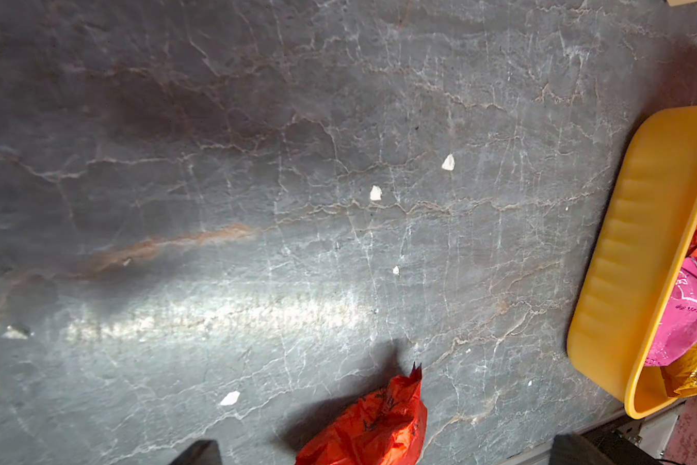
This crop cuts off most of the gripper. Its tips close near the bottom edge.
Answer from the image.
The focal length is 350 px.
> How far should I advance the hand so its fingertips are level with the red tea bag at (357, 460) in inches? Roughly is fine. Return JSON.
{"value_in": 2}
> Work out whether, in its camera frame, the gripper shifts up or down to point straight at the red tea bag at (357, 460). Return JSON.
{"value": "down"}
> Which way must you shift to be aligned with the red tea bag at (357, 460): left or right? Return JSON.
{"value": "left"}
